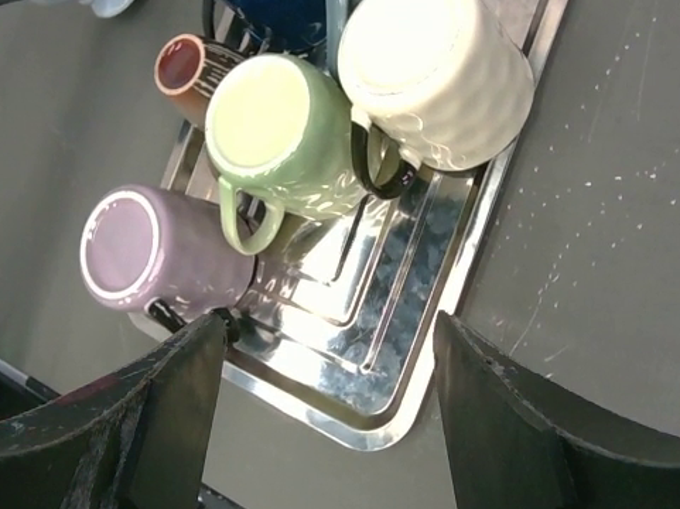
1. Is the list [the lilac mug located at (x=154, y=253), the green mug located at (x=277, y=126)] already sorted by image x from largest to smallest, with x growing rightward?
no
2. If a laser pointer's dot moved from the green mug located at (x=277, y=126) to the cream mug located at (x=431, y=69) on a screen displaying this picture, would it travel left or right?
right
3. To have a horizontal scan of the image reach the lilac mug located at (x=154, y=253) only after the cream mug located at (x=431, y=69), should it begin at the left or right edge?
right
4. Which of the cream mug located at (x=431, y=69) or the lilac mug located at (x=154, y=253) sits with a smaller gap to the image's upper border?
the cream mug
